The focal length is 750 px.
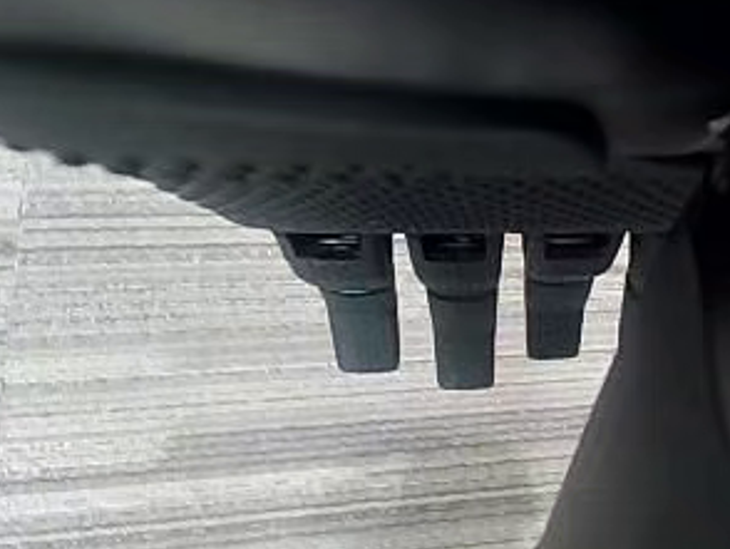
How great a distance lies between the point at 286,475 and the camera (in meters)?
0.56

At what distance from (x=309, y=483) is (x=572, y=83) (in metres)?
0.54

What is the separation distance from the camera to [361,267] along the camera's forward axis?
13.0 cm

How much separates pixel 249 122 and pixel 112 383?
568 millimetres

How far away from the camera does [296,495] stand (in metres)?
0.56

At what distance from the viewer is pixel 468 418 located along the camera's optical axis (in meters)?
0.56

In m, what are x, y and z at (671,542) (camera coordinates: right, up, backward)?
(0.026, -0.023, -0.059)

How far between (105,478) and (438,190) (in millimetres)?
552

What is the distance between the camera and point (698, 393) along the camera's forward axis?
0.06 metres

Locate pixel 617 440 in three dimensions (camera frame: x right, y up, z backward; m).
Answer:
(0.025, -0.017, -0.071)

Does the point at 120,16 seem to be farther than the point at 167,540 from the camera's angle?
No

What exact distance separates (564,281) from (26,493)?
542 mm

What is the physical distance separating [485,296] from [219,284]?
1.558 feet

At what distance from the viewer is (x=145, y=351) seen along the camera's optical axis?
23.87 inches

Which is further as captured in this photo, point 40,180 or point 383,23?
point 40,180

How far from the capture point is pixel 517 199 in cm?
8.0

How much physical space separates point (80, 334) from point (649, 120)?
0.60m

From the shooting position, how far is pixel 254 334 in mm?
600

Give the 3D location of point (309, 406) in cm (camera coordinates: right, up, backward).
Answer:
(-3.9, -9.7, -57.7)

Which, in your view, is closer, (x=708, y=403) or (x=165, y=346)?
(x=708, y=403)

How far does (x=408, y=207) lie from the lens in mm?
87
